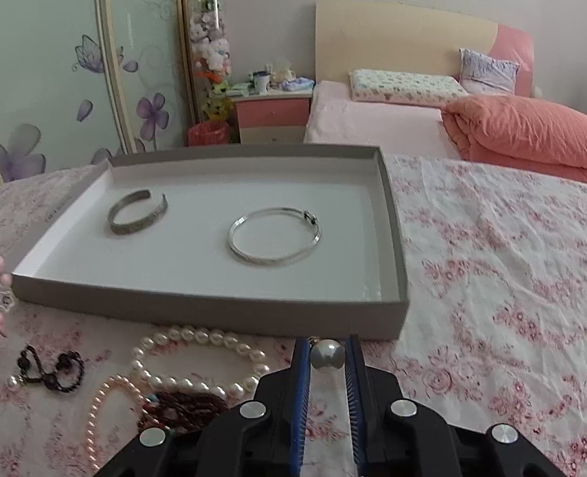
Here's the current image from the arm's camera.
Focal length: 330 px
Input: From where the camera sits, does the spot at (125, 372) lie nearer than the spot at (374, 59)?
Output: yes
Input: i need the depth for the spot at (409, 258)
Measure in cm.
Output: ~23.5 centimetres
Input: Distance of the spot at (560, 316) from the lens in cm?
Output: ~17.3 centimetres
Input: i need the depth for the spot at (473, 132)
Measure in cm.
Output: ~99.3 centimetres
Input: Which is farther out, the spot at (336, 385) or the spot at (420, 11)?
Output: the spot at (420, 11)
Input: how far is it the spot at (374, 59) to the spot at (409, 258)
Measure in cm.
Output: ~202.9 centimetres
